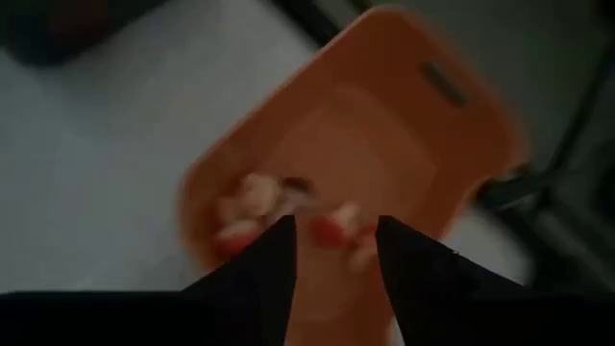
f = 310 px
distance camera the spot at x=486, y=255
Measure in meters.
approximately 0.273 m
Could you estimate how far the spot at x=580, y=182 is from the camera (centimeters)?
approximately 165.4 cm
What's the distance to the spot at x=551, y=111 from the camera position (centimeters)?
approximately 168.9 cm
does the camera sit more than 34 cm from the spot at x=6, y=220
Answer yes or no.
no
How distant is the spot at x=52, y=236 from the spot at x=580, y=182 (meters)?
approximately 2.179 m
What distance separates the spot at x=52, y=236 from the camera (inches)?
approximately 7.1 in
